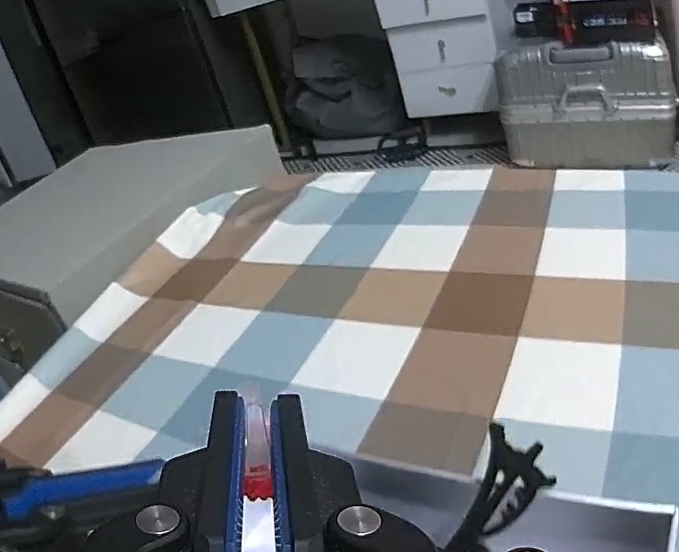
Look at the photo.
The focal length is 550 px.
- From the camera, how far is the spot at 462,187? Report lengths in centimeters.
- The depth is 49.6 cm.
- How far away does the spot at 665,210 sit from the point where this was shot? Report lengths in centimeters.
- It's about 38.0 cm away.
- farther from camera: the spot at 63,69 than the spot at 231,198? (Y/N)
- Y.
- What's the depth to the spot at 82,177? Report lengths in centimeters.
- 72.5 cm or so.
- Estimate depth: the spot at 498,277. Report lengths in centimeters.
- Around 37.1 cm.
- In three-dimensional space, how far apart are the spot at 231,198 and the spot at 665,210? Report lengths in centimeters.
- Around 42.9 cm.
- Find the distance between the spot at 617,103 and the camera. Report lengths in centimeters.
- It's about 118.8 cm away.
